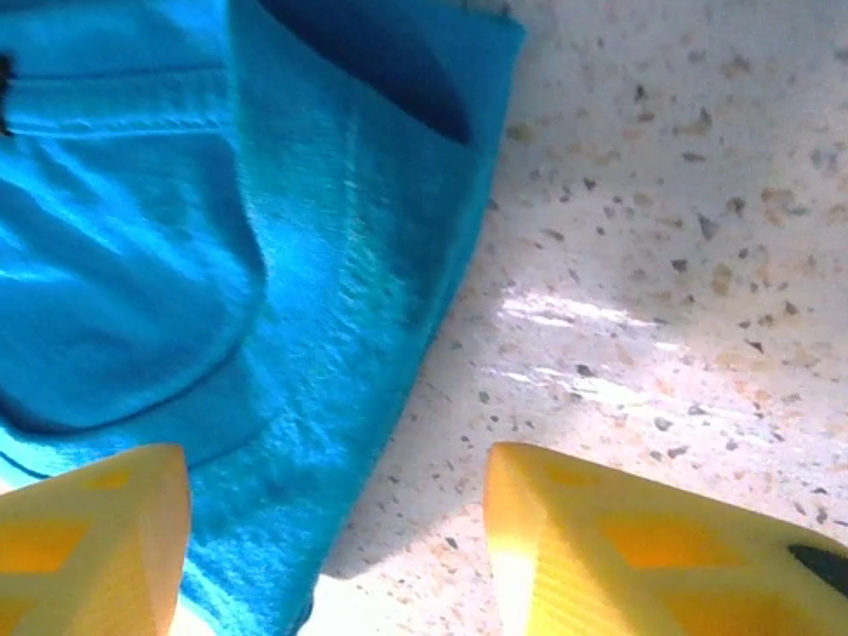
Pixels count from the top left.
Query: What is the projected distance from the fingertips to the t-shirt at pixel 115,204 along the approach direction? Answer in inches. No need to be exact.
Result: about 2 inches
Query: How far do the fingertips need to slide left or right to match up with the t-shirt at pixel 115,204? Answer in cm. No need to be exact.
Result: left 4 centimeters
